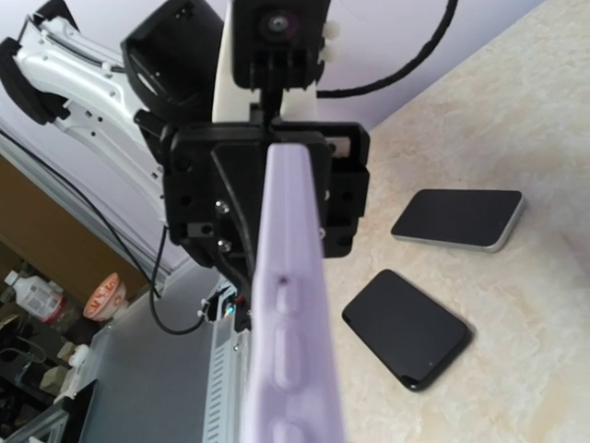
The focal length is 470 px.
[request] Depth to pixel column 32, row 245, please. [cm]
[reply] 155.9 cm.
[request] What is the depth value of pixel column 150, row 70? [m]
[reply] 0.257 m.
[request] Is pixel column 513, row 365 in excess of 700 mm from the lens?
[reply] No.
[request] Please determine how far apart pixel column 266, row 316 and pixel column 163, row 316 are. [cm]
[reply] 77.8 cm.
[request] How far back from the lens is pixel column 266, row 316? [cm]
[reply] 6.7 cm.
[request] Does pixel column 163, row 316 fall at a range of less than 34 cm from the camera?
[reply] No.
